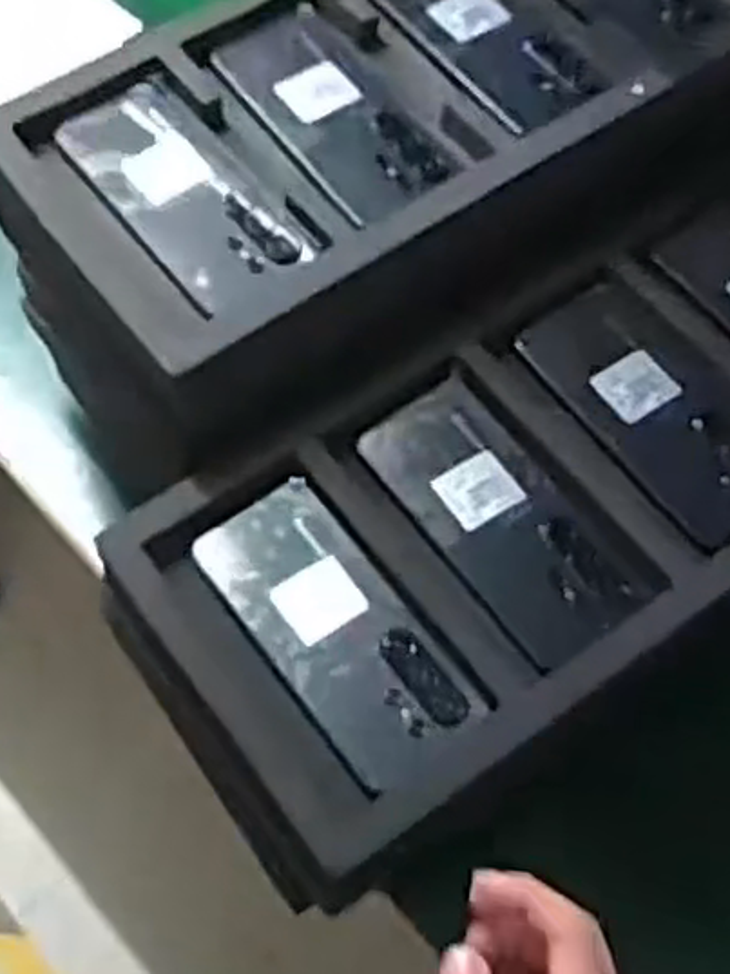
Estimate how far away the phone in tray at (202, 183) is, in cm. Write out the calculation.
Endpoints: (100, 104), (259, 289)
Physical span ≈ 14.0 cm
Apparent span = √((259 − 100)² + (289 − 104)²) = 244 px
Focal length ≈ 1230 px
Depth = focal length × physical span / apparent span = 1230 × 14.0 / 244 = 70.6 cm
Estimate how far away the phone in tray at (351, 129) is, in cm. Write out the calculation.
Endpoints: (253, 28), (415, 200)
Physical span ≈ 14.2 cm
Apparent span = √((415 − 253)² + (200 − 28)²) = 236 px
Depth = focal length × physical span / apparent span = 1230 × 14.2 / 236 = 74.0 cm
